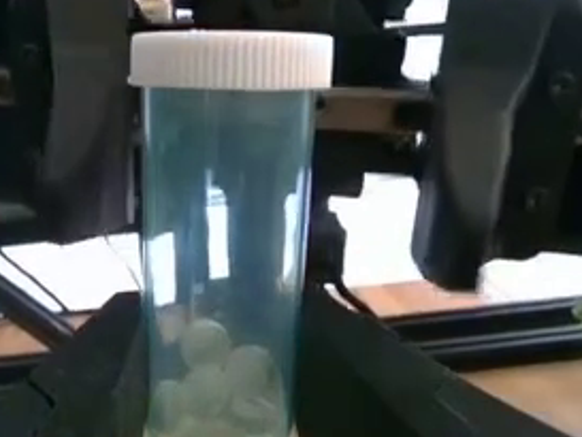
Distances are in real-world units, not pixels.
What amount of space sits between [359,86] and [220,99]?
0.329 feet

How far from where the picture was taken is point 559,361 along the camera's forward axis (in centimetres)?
61.7

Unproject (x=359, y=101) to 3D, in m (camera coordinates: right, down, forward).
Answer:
(0.016, -0.029, 0.176)

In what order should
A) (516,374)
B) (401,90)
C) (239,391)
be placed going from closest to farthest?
(239,391) < (401,90) < (516,374)

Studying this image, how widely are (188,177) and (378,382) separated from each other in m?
0.035

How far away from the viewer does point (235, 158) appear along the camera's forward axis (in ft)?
0.293

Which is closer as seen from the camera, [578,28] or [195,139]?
[195,139]

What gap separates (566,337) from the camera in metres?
0.624

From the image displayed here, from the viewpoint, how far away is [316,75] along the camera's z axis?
92 millimetres

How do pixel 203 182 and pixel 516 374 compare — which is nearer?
pixel 203 182

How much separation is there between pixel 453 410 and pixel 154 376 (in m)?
0.042

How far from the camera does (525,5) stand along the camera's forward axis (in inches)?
5.70

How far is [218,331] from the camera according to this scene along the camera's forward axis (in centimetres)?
9.3

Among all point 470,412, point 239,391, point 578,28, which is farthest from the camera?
point 578,28

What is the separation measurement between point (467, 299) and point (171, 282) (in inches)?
26.24

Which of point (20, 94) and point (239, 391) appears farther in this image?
point (20, 94)

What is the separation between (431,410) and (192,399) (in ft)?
0.118

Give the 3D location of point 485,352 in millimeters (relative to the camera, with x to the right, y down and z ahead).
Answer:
(154, 109, 608)

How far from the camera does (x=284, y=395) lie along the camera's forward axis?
99 millimetres

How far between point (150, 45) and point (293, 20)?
80 mm

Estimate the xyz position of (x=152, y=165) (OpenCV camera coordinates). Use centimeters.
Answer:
(-1.9, -0.7, 9.3)

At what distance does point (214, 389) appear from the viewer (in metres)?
0.094

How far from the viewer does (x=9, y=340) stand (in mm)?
632
